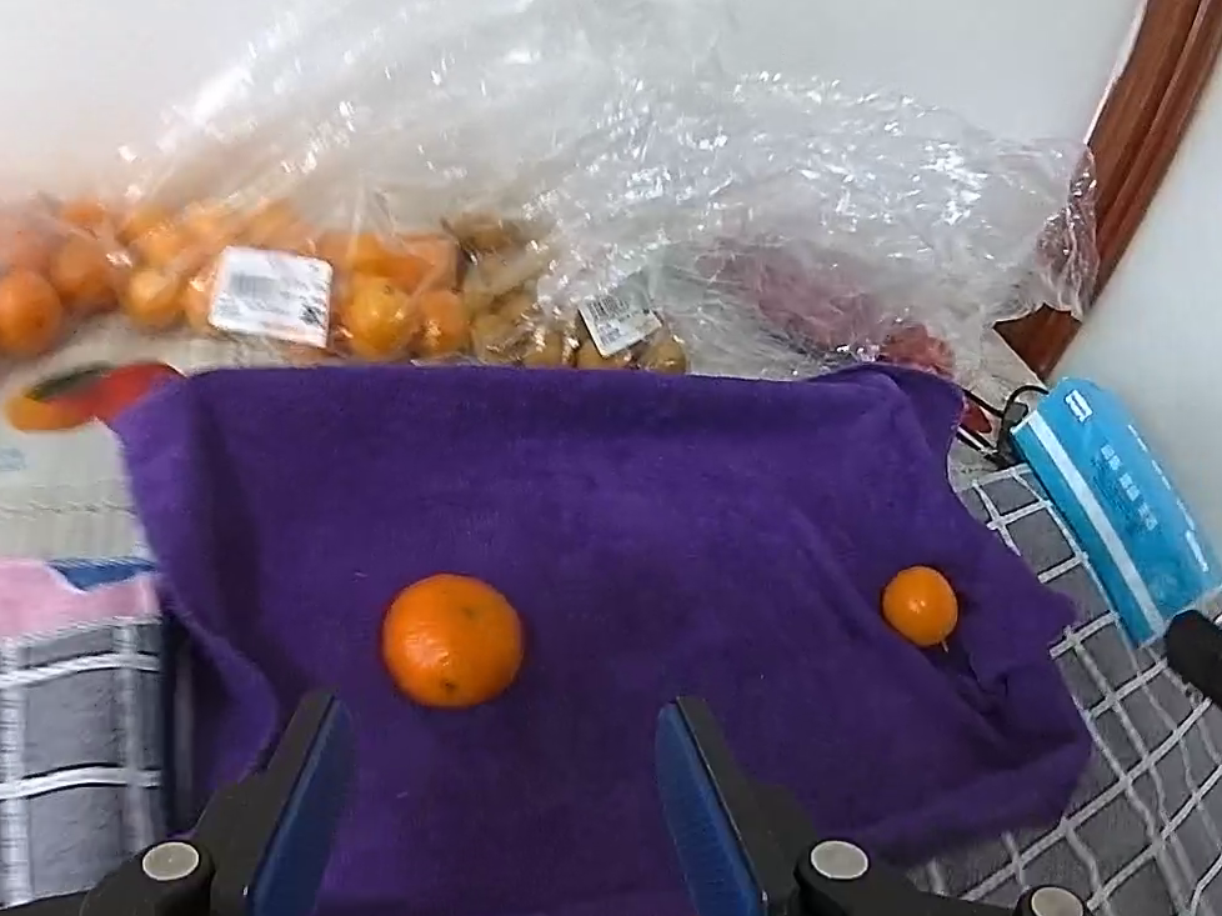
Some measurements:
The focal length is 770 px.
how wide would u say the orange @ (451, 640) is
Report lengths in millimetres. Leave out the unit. 42
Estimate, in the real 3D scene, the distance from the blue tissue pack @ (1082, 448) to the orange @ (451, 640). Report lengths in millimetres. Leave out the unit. 378
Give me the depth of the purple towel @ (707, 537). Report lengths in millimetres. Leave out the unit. 304
